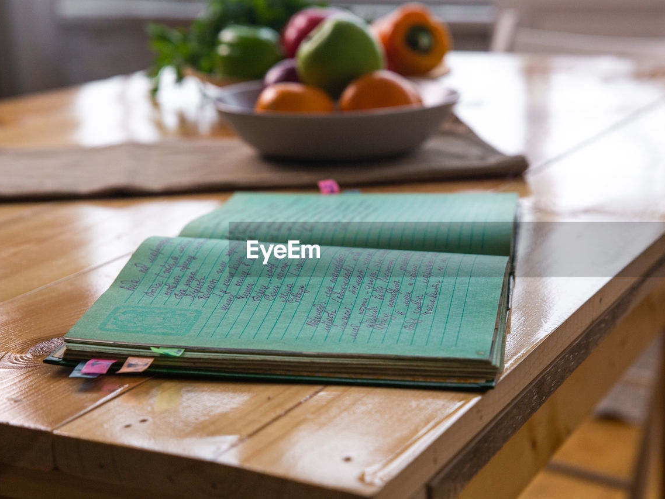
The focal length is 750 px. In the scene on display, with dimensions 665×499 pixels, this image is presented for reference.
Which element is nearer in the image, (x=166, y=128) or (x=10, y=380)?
(x=10, y=380)

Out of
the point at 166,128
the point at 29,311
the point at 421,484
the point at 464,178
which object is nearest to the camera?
the point at 421,484

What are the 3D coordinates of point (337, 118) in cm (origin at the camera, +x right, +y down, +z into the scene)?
(1, -14, 79)

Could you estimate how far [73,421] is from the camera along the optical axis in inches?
14.3

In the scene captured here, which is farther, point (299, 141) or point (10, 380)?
point (299, 141)

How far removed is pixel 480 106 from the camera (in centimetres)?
116

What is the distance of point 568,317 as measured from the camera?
46 cm

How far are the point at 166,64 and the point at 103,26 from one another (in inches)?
97.5

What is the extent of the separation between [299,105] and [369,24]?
478 mm

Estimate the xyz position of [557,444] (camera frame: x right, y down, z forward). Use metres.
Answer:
(0.17, 0.15, 0.57)

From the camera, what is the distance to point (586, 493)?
1.66 meters

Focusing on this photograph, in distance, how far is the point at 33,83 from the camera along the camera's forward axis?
3383 millimetres

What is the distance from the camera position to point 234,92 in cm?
97

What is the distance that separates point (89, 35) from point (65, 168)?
2907 mm

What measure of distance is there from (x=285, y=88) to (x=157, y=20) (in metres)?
2.74

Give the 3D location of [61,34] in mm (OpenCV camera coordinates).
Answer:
(-1270, -1009, 3509)

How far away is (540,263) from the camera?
55 centimetres

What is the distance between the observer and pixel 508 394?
395 millimetres

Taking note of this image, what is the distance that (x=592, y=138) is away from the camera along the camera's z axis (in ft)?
3.15

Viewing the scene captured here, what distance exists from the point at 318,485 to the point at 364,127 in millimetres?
550

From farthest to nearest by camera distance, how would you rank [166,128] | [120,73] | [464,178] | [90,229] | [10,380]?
[120,73] > [166,128] > [464,178] > [90,229] > [10,380]

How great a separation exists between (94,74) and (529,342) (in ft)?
11.5
